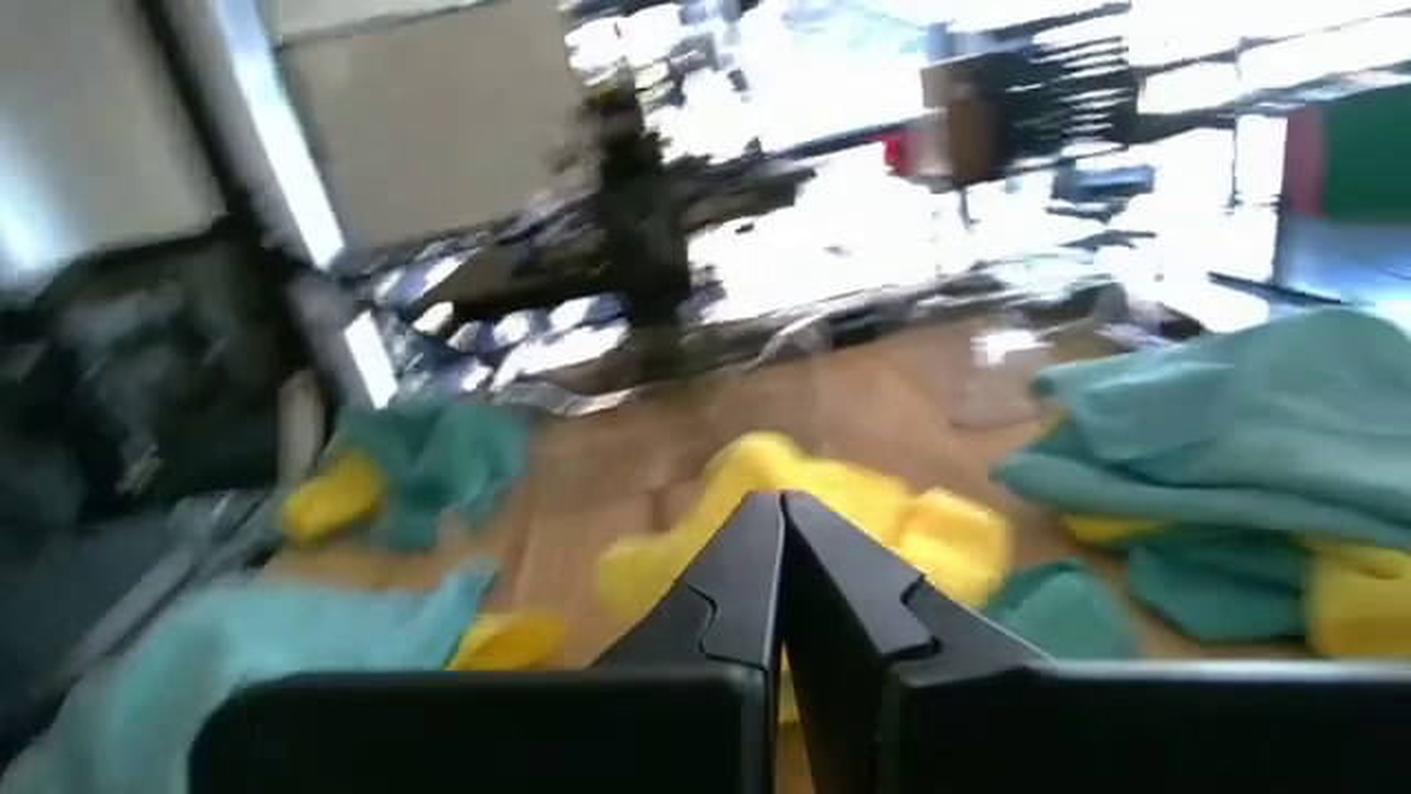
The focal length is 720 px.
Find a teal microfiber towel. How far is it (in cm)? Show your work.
Pixel: (448, 444)
Opposite edges: (432, 402), (432, 545)
Span in the image = 545 - 402 = 143 px
Physical span ≈ 11.4 cm
Distance = focal length * physical span / span in the image = 720 * 11.4 / 143 = 57.4 cm
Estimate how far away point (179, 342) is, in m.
0.794
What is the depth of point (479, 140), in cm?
273.7
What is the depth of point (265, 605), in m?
0.388
